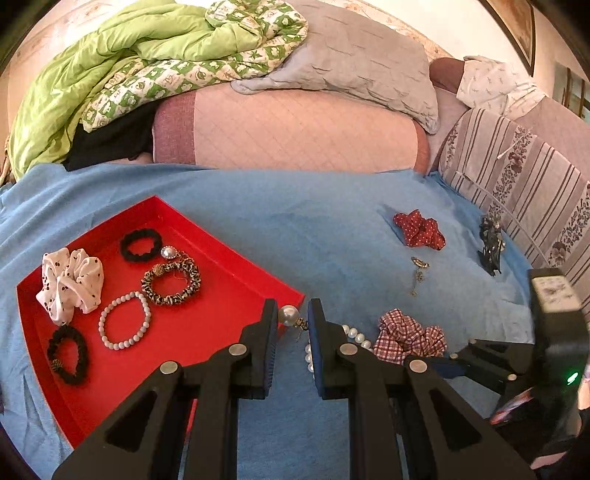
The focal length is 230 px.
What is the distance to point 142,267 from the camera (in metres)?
0.212

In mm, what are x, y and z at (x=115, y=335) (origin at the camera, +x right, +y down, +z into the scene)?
(-162, 81, 148)

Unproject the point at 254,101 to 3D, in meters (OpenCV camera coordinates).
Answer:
(-0.081, -0.310, 0.408)

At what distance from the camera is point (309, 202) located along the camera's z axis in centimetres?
37.5

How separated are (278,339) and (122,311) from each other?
6.16 inches

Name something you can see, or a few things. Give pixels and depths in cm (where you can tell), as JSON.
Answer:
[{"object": "striped cushion", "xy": [516, 177]}, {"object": "black clip", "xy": [490, 243]}, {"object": "blue blanket", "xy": [295, 229], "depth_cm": 31.5}, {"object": "gold chain", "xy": [418, 273]}, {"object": "leopard band", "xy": [171, 282]}, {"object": "bead bracelet", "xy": [123, 319]}]

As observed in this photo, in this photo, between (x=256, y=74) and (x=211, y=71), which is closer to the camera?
(x=211, y=71)

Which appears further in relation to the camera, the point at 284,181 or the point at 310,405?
the point at 284,181

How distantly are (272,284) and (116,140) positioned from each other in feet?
1.629

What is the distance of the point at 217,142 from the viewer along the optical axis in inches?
16.52

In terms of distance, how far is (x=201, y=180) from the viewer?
1.240 ft

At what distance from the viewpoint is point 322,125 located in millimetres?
475

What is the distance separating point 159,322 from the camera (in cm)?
17.4

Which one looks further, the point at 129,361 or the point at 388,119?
the point at 388,119

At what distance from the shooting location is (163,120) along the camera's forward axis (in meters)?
0.374

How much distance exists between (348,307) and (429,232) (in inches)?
8.07

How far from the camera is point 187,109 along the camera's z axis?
0.371 meters

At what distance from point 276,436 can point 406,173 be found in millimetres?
693
